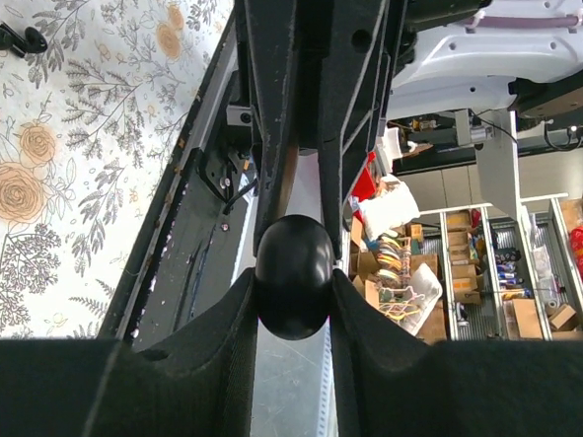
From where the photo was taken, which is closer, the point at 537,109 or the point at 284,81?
the point at 284,81

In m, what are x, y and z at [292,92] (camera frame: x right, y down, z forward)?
(0.000, -0.046, 0.155)

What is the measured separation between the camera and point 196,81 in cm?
51.3

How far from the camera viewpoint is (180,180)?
456 millimetres

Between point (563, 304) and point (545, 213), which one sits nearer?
point (563, 304)

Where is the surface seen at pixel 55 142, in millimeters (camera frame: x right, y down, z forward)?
(-177, -57, 321)

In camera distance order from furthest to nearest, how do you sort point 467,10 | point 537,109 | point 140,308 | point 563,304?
point 563,304
point 537,109
point 140,308
point 467,10

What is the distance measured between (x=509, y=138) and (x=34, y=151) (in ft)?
3.125

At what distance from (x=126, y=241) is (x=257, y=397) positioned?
0.946ft

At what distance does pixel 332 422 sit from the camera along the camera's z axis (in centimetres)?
77.3

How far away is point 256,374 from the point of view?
548 mm

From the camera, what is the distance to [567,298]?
354.3cm

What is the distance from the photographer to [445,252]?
402.4 cm

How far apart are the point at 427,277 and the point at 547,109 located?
9.931ft

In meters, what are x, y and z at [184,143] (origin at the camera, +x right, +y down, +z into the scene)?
(-0.118, -0.083, 0.475)

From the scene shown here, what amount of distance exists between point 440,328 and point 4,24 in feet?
12.603

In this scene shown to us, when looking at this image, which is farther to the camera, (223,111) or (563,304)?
(563,304)

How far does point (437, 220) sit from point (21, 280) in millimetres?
4256

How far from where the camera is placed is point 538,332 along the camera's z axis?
342.6cm

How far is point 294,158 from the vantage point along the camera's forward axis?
0.156 meters

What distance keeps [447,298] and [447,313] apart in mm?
132

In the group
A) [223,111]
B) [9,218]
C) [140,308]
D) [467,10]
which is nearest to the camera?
[467,10]

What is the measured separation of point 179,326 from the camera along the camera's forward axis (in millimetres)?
421
